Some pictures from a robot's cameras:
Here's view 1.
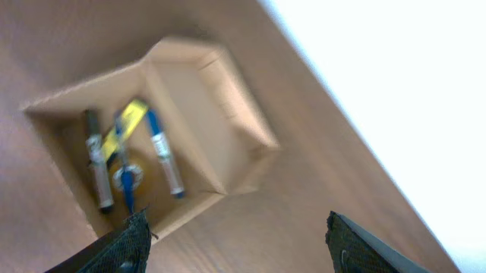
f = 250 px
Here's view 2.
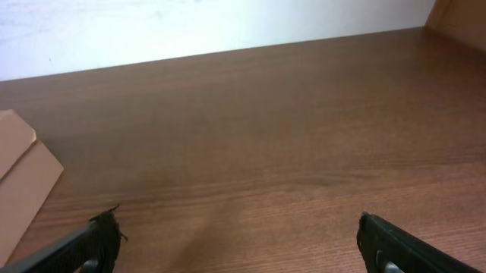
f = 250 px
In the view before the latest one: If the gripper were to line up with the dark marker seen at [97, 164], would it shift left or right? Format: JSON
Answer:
{"result": "left"}
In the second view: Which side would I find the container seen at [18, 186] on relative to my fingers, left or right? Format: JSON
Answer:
{"result": "left"}
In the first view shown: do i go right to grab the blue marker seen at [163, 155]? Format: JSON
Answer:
{"result": false}
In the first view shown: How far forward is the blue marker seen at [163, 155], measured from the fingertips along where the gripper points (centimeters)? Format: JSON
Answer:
{"result_cm": 25.9}
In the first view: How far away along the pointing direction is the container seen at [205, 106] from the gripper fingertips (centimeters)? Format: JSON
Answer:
{"result_cm": 29.0}
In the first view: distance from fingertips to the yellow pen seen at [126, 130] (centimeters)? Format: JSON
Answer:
{"result_cm": 31.9}
